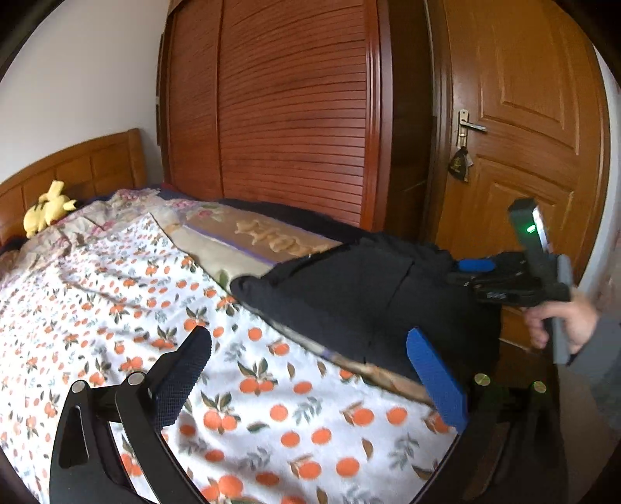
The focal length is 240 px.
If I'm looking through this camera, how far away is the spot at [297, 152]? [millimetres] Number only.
650
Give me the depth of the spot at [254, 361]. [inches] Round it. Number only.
11
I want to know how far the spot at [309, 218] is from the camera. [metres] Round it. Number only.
0.63
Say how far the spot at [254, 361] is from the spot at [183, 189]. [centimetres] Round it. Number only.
132
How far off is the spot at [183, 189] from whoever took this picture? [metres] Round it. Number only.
1.26
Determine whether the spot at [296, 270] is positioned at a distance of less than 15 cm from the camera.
no
